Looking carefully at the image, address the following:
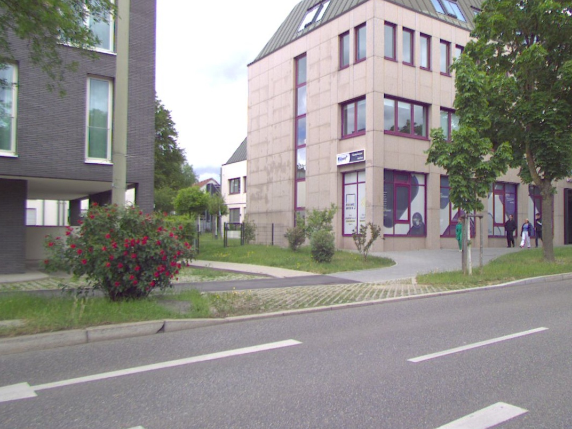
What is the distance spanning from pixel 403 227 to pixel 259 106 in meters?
12.6

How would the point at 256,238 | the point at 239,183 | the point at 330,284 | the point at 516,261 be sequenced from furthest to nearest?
the point at 239,183 > the point at 256,238 > the point at 516,261 > the point at 330,284

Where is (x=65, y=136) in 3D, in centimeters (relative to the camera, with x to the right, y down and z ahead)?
(-668, -230, 1663)

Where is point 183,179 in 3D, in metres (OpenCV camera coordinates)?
(-13.79, -4.66, 73.27)

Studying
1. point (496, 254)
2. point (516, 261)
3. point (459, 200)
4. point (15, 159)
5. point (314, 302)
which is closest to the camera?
point (314, 302)

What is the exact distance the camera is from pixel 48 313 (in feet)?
23.7

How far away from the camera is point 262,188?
31.8 metres

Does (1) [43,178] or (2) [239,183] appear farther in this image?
(2) [239,183]

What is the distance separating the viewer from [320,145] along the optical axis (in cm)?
2679

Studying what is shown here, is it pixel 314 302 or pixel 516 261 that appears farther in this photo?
pixel 516 261

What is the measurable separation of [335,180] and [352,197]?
1.17 metres

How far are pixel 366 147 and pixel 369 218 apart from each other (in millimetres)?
3106

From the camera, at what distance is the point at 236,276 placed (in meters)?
15.7

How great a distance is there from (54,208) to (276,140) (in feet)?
63.5

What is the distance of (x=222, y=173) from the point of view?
2456 inches

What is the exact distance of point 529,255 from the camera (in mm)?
18849

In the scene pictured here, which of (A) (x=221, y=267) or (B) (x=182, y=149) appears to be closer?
(A) (x=221, y=267)

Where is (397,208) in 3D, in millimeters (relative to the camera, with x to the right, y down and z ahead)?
(5233, -246, 24450)

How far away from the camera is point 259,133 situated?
106 ft

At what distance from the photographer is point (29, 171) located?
1608 cm

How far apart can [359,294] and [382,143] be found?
13.9 metres

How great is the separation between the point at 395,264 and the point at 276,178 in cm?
1370

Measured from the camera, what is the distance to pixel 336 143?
1009 inches
